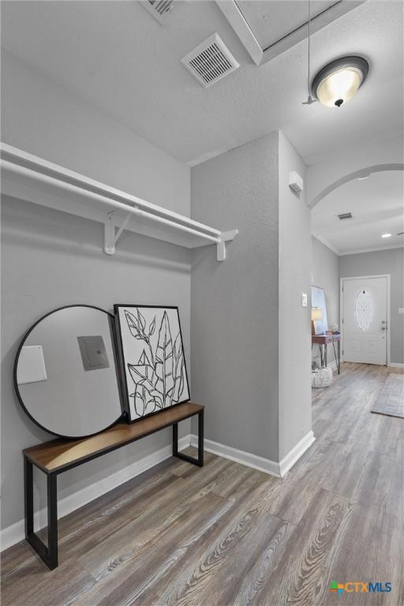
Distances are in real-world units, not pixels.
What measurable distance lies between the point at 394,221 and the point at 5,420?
5873mm

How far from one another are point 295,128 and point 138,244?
4.94 ft

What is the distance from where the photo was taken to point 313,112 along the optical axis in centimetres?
209

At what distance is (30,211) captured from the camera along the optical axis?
1.64m

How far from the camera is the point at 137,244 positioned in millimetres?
2252

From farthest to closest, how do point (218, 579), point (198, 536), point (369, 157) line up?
point (369, 157) > point (198, 536) > point (218, 579)

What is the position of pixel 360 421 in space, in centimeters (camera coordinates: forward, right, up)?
(329, 179, -134)

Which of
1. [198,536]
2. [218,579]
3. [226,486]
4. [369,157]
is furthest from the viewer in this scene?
[369,157]

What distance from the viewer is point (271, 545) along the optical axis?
5.02 ft

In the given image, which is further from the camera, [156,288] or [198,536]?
[156,288]

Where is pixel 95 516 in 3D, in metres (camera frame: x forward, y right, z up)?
(1.74, -0.63, -1.27)

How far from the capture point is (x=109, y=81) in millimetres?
1790

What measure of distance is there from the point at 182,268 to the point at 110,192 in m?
1.12

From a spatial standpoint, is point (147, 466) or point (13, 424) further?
point (147, 466)

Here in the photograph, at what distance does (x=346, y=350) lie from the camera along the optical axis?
730cm

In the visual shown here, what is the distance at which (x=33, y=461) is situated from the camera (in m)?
1.46

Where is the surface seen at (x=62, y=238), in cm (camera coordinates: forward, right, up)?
(179, -85, 39)

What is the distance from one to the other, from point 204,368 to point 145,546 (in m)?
1.33

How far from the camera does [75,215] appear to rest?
1830mm

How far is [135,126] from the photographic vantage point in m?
2.20

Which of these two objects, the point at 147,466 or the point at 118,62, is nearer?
the point at 118,62

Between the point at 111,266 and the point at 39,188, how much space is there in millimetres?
657

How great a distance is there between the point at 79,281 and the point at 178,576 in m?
1.64
